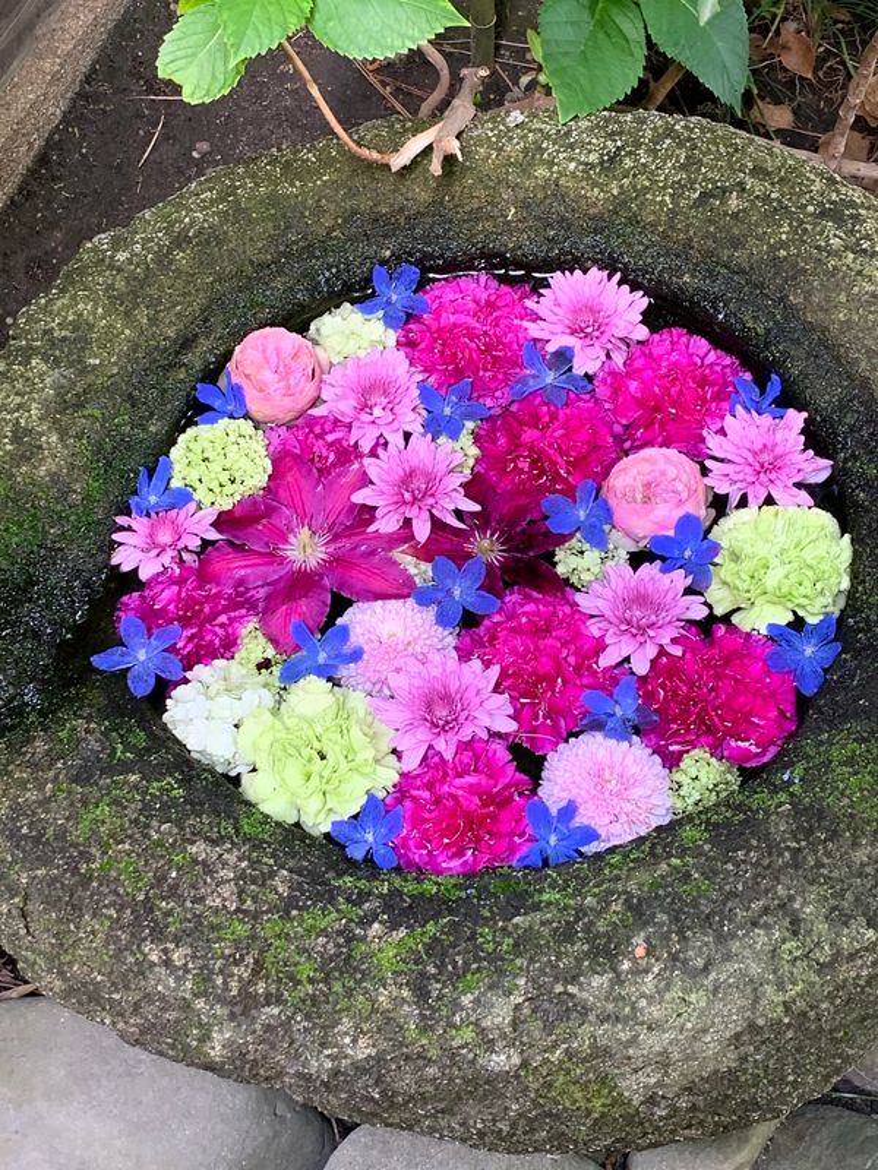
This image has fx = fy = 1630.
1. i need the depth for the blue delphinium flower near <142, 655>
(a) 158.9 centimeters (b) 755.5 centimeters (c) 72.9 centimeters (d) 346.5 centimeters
(c) 72.9 centimeters
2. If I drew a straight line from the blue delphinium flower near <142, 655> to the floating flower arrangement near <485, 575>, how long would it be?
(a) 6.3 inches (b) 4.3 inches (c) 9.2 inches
(a) 6.3 inches
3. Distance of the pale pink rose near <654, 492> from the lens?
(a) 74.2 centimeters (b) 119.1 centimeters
(a) 74.2 centimeters
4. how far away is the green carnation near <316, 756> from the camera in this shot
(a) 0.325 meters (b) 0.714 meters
(b) 0.714 meters
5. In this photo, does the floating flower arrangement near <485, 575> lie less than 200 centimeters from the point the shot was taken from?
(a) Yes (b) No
(a) Yes
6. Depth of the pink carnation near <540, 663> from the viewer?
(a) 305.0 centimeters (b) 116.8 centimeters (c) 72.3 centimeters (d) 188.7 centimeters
(c) 72.3 centimeters
